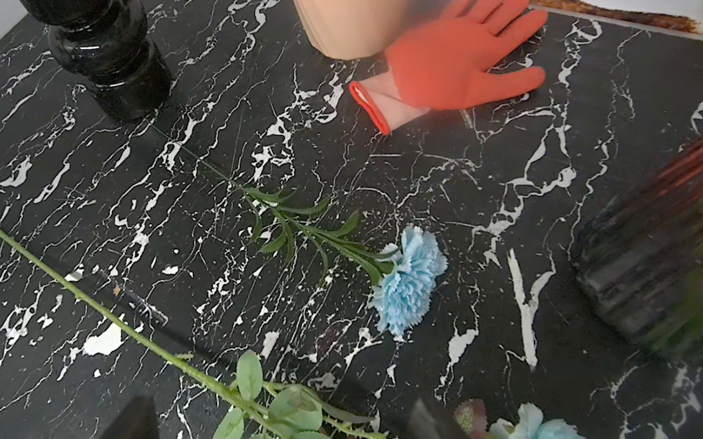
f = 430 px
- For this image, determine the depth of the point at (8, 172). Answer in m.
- roughly 0.439 meters
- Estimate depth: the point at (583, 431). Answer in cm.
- roughly 31.7 centimeters
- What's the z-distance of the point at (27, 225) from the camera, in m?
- roughly 0.408 meters
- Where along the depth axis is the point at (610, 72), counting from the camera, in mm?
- roughly 434 millimeters
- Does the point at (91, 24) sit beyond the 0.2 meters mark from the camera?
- yes
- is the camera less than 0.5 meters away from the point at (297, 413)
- yes
